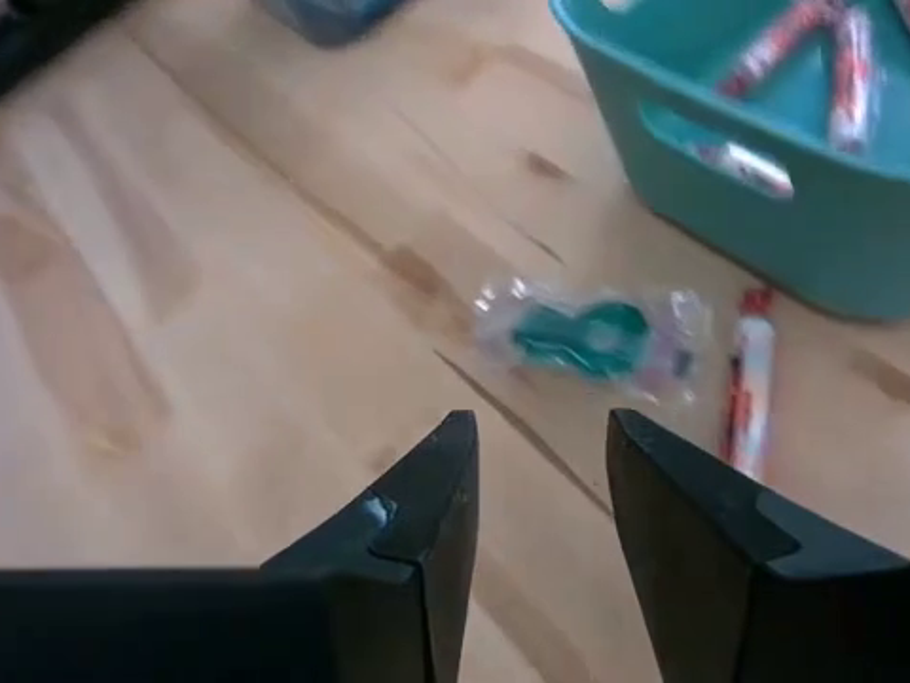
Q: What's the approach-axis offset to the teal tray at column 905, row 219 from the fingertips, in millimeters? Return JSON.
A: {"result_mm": 32}
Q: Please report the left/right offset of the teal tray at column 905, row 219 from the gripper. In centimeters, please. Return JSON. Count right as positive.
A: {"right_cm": 7.4}
